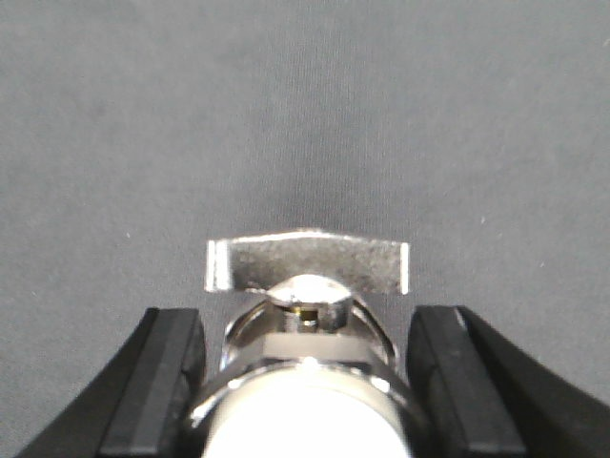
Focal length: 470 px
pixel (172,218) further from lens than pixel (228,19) nope
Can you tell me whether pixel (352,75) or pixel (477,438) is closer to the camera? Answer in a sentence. Checking pixel (352,75) against pixel (477,438), the one with less depth is pixel (477,438).
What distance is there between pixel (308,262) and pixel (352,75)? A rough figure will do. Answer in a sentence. The distance from pixel (308,262) to pixel (352,75) is 12 inches.
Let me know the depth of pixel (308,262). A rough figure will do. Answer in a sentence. Pixel (308,262) has a depth from the camera of 5 inches.
